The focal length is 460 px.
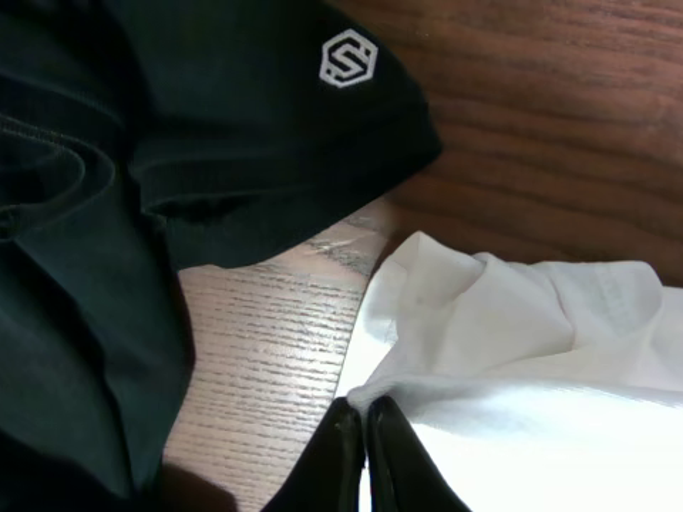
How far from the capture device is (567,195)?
161 millimetres

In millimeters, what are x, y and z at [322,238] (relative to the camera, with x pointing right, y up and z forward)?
(-7, 7, 173)

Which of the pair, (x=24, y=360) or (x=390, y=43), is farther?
(x=24, y=360)

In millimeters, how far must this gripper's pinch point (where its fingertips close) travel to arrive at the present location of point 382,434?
19

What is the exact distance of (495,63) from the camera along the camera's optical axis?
6.02 inches

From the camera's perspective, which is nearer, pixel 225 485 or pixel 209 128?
pixel 209 128

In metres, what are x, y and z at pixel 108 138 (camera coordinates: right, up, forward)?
(-0.070, 0.036, 0.143)

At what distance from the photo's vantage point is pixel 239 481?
0.203 metres

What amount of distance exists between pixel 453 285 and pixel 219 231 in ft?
0.281

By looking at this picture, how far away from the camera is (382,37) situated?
15.4 cm

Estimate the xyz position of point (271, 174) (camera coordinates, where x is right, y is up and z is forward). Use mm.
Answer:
(-24, 28, 157)

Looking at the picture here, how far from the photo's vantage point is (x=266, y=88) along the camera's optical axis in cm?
15.0

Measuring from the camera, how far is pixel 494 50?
0.499 ft

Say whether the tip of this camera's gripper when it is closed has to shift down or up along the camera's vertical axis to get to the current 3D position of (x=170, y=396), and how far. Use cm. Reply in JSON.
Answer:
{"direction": "down", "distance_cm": 2.3}

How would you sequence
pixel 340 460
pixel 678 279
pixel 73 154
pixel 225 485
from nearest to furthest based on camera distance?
pixel 340 460, pixel 73 154, pixel 678 279, pixel 225 485

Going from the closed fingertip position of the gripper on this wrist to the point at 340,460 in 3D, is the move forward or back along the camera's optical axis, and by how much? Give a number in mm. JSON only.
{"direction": "back", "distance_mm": 27}

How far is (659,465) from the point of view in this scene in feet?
0.614

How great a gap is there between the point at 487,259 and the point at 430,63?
72 millimetres

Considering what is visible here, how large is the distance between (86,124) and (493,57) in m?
0.130

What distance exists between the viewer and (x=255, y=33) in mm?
144

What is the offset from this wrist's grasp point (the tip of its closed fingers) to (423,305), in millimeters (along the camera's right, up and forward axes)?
(27, 16, 77)

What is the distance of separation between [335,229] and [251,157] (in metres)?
0.040

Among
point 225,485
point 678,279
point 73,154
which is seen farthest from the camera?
point 225,485

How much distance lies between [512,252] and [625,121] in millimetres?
58

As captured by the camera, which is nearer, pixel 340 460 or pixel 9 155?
pixel 340 460

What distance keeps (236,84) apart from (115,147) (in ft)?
0.139

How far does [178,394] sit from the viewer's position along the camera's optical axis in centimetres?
19.0
